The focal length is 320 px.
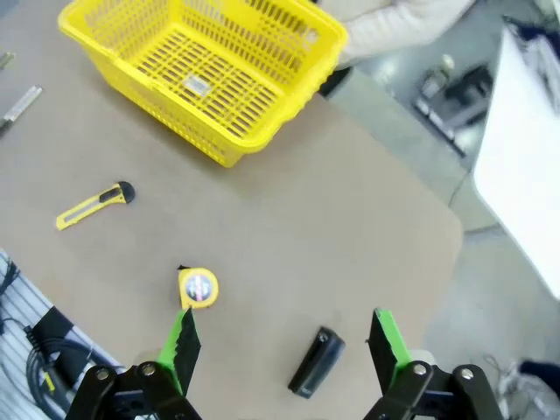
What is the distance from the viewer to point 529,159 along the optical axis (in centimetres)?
78.9

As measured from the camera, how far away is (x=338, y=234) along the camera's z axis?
541 millimetres

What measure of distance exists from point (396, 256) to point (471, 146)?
1852 mm

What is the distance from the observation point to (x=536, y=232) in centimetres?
73.4

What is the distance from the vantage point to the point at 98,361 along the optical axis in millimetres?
510

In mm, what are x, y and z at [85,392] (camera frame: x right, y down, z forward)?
(-59, 53, 72)

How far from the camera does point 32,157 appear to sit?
16.74 inches

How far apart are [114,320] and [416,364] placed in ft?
1.521

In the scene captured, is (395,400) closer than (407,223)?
Yes

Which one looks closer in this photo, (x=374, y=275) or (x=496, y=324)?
(x=374, y=275)

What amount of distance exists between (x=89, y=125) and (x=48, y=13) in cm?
36.5

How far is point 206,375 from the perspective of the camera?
1.456ft

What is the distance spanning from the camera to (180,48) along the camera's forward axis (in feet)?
1.711

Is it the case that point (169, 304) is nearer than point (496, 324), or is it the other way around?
point (169, 304)

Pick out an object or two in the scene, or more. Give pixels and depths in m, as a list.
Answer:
- tape measure (198,289): 0.447 m

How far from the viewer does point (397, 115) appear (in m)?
1.803

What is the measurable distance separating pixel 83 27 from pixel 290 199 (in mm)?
436

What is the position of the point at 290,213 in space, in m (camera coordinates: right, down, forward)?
(0.015, -0.006, 0.525)
